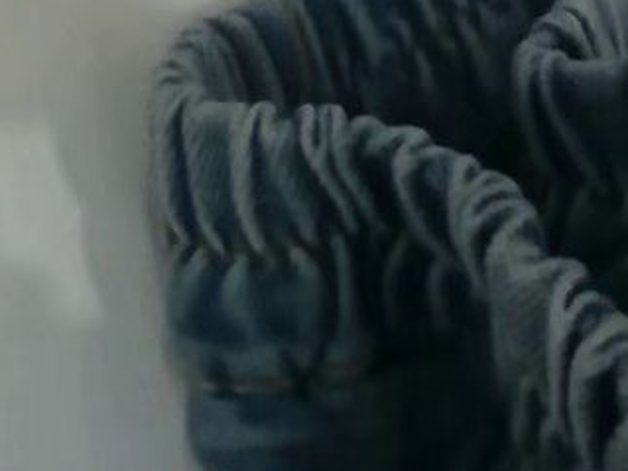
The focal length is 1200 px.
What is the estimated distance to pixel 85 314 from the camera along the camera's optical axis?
17.2 cm

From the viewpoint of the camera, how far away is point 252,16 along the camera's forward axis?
0.601 feet

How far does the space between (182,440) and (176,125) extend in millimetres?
48

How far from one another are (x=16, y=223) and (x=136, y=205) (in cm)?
1.9

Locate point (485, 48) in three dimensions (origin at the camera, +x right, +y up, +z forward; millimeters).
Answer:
(27, 29, 195)

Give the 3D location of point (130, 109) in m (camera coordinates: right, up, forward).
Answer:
(-0.027, 0.019, 0.177)

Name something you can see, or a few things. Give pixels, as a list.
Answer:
- ruffled waistband [398,227]

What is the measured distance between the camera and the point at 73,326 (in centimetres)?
17.1

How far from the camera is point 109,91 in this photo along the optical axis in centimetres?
17.4

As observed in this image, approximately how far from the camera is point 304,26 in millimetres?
187

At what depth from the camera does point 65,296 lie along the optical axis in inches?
6.70

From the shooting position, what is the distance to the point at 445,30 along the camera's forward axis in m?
0.19

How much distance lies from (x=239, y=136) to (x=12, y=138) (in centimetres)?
3.1

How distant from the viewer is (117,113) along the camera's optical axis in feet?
0.58

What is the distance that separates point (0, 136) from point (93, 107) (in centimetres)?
1.5
